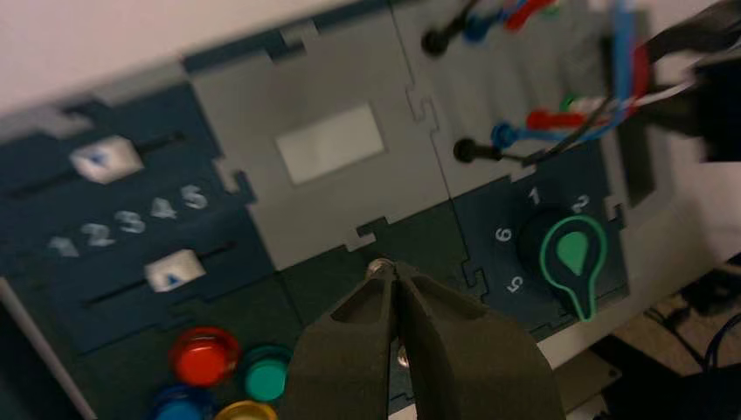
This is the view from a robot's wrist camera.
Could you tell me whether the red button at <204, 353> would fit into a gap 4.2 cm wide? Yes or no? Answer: yes
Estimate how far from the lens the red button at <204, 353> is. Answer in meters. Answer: approx. 0.183 m
